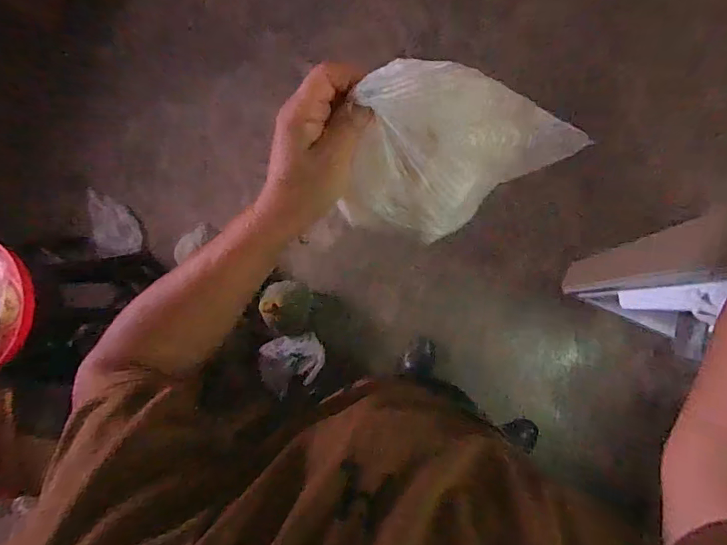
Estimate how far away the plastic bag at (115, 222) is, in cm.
158.7
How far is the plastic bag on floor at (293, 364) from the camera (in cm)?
133.5
